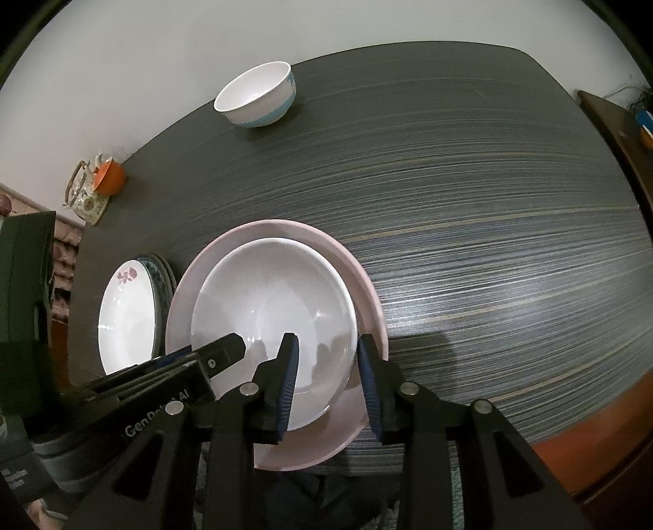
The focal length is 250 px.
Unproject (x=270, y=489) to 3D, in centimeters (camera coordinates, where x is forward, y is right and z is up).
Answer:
(17.2, -5.0, -19.8)

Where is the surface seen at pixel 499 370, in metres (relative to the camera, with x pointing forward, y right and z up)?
(0.143, 0.128, -0.068)

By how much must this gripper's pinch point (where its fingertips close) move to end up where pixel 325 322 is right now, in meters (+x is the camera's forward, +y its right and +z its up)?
(0.014, 0.000, 0.011)

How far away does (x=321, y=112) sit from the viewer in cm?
25.2

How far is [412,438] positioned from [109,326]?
1.212 ft

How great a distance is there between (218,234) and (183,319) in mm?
129

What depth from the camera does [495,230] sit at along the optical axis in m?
0.166

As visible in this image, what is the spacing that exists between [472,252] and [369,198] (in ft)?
0.314

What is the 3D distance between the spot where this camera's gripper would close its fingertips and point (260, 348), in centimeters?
5.3

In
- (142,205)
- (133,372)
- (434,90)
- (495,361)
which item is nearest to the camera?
(133,372)

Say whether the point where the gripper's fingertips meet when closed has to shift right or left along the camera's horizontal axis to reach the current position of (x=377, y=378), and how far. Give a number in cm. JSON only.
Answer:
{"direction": "right", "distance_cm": 1.8}

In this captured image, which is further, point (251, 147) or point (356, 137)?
point (251, 147)

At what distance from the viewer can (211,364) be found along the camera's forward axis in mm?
118

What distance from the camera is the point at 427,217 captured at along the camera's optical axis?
7.36 inches

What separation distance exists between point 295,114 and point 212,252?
0.227m

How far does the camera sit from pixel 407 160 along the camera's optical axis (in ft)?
0.669

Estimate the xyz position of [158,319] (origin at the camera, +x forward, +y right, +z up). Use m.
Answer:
(0.197, -0.153, -0.039)

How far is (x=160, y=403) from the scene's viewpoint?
0.257 feet

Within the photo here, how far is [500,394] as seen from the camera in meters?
0.138

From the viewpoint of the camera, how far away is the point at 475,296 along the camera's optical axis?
0.530 ft

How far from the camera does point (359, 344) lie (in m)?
0.110

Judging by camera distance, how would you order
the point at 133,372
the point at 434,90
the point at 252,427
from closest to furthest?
1. the point at 252,427
2. the point at 133,372
3. the point at 434,90

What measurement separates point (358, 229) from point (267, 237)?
90mm

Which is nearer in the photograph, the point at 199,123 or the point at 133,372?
the point at 133,372

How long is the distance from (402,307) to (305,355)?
0.251ft

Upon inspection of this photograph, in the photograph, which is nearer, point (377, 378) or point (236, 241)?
point (377, 378)

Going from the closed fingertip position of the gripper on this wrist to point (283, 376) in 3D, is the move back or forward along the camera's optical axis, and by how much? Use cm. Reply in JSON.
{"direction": "back", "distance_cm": 4.1}
